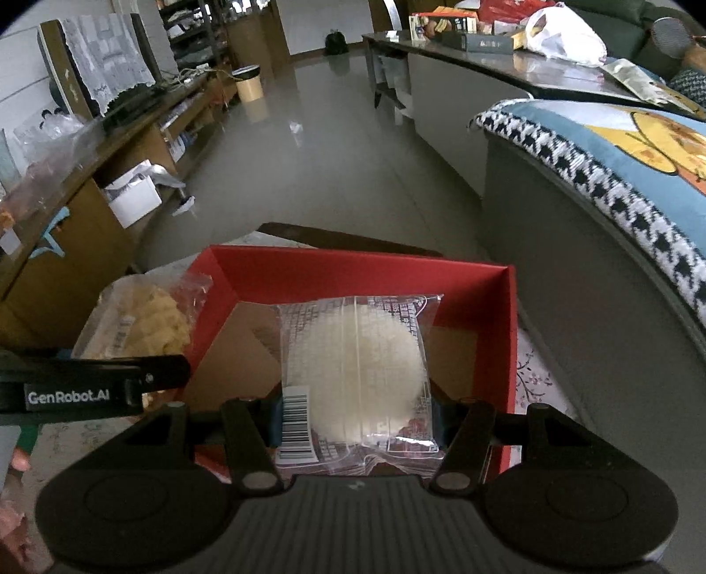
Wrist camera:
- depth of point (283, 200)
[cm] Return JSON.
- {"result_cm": 98.3}
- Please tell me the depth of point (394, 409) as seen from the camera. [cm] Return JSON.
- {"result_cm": 11.1}
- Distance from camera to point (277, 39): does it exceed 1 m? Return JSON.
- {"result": true}
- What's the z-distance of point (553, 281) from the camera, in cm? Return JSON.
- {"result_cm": 21.9}
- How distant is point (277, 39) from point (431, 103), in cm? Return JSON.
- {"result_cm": 367.9}
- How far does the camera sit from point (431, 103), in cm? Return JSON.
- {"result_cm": 73.7}
